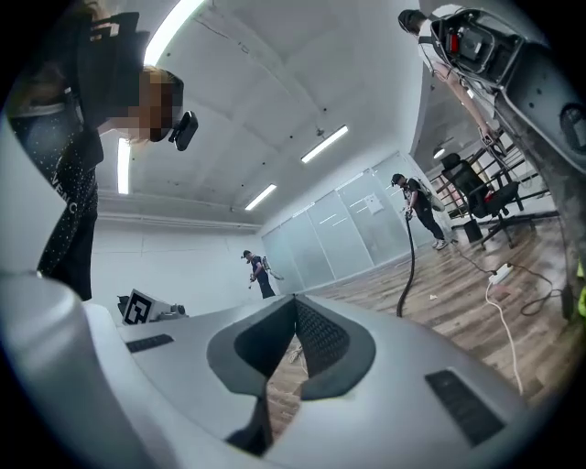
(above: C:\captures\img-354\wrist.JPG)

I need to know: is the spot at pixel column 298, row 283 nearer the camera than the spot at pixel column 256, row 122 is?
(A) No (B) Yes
A
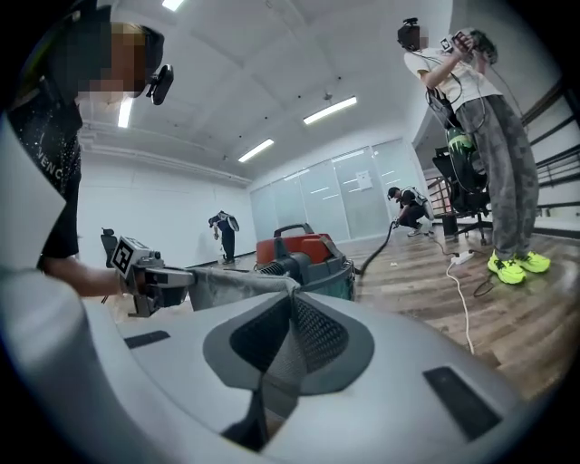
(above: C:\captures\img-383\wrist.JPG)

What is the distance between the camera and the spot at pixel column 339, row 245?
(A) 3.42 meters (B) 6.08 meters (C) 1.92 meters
A
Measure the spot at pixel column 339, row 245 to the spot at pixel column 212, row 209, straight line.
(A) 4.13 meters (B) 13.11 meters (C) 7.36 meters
A
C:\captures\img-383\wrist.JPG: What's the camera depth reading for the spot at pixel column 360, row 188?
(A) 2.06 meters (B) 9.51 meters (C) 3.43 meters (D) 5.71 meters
C
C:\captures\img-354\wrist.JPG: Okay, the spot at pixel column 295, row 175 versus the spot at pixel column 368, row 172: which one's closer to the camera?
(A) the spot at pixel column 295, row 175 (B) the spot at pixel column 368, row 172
B
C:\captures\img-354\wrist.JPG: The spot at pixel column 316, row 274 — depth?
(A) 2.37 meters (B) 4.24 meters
B
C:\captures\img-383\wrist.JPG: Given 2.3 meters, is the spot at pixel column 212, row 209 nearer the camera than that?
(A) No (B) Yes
A
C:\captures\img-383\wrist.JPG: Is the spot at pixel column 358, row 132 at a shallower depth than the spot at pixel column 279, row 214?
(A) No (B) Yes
B
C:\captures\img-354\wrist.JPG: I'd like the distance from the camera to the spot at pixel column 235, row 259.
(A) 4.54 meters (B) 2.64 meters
A
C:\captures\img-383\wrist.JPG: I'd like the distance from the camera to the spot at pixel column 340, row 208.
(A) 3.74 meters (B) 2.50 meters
A
